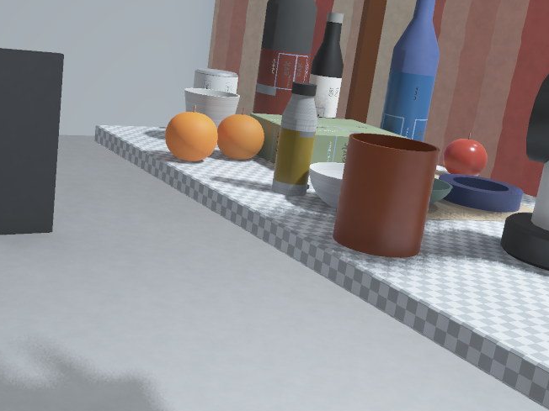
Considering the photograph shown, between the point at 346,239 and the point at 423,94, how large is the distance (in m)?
0.550

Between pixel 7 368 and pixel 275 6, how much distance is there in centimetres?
141.2

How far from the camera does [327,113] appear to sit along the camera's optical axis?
139.2 cm

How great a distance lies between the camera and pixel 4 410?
6.243 ft

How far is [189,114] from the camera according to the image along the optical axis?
1.015 metres

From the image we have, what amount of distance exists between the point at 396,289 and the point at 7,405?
1.583 m

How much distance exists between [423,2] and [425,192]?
1.892ft

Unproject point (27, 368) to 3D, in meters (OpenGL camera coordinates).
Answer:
(-0.720, -0.476, -2.127)

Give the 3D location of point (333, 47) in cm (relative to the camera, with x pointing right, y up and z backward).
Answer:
(10.8, 29.3, -137.1)

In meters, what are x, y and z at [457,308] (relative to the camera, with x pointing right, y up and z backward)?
(0.152, -0.085, -0.618)

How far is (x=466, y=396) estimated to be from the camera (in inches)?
93.17

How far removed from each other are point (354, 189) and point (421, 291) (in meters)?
0.132

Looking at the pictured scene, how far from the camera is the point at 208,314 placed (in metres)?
2.690

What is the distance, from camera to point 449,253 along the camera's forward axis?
0.772 metres

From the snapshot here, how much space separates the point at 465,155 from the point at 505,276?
470mm

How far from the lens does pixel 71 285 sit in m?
2.770

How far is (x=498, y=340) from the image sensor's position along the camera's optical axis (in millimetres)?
562

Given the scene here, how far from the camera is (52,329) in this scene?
7.841 feet
